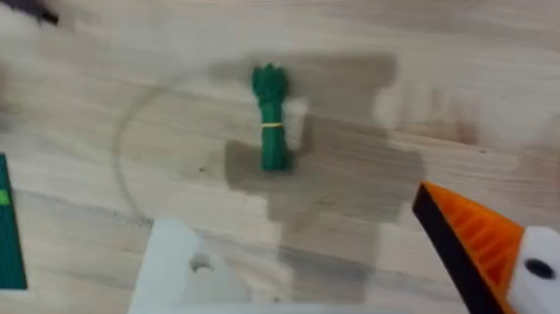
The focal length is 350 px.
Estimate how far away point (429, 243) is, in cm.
35.3
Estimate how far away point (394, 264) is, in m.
0.36
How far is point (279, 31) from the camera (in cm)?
33.5
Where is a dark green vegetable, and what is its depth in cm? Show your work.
Location: (271, 117)
Opposite edges: (269, 63), (273, 170)
Apparent span = √((273 − 269)² + (170 − 63)²) = 107 px
True span ≈ 9.7 cm
Depth = focal length × true span ÷ apparent span = 350 × 9.7 ÷ 107 = 31.7 cm
